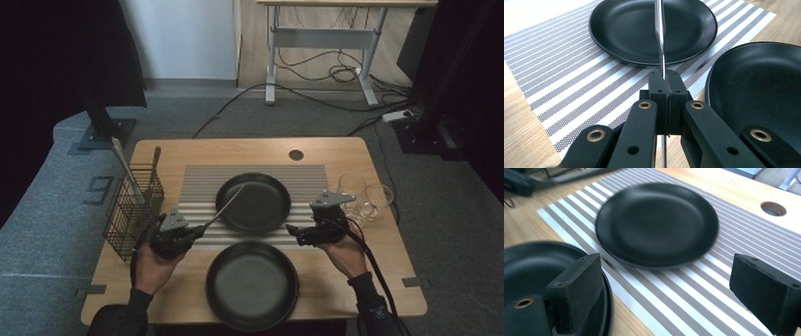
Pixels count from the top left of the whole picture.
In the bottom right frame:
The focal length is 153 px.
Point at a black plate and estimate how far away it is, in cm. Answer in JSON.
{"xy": [658, 222], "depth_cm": 28.5}
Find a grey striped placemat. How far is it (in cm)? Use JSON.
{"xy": [700, 294], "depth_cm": 21.4}
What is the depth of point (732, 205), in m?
0.326
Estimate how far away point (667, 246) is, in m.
0.252
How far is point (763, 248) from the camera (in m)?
0.259
